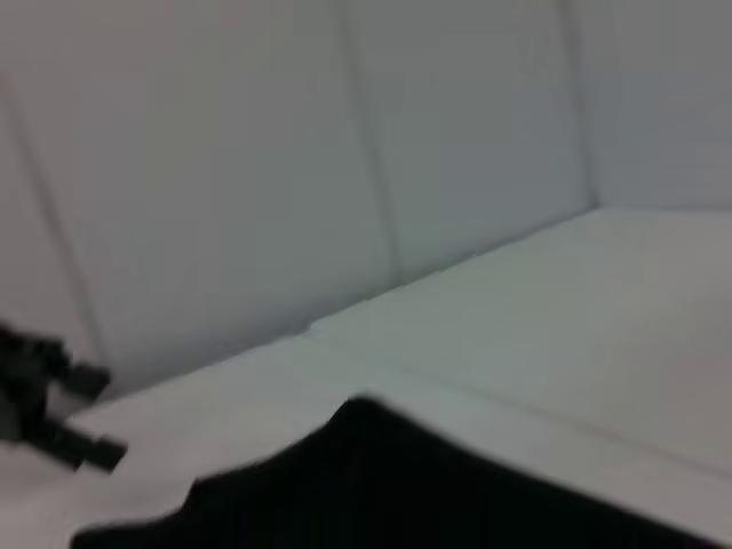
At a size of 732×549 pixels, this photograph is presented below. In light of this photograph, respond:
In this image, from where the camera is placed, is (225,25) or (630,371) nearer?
(630,371)

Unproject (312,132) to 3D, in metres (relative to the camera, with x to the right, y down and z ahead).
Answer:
(-0.074, -0.177, 0.853)

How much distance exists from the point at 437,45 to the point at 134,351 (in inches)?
21.71

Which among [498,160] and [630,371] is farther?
[498,160]

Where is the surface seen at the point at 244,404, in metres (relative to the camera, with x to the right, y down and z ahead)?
(-0.120, 0.120, 0.649)

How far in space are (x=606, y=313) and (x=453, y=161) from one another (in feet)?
1.17

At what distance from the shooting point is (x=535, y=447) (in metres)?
0.48

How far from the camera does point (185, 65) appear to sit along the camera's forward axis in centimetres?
76.3

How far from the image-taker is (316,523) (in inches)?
17.28

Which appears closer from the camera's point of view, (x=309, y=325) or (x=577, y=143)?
(x=309, y=325)

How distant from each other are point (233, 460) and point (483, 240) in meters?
0.58

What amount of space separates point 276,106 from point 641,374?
0.51 metres

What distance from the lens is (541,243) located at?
1.02m

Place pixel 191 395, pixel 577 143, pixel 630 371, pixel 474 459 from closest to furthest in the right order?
pixel 474 459 < pixel 630 371 < pixel 191 395 < pixel 577 143

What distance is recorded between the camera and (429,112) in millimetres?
940

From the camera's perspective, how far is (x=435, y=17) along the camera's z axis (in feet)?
3.04

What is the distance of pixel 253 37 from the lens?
2.619 ft

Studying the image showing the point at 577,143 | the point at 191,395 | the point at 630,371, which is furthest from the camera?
the point at 577,143

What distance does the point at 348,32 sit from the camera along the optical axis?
2.825 ft

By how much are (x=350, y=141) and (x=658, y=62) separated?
1.465 ft

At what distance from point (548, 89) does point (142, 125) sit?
0.60 metres

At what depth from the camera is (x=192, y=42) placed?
763 millimetres

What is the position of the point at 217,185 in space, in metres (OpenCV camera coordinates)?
(-0.179, -0.104, 0.800)
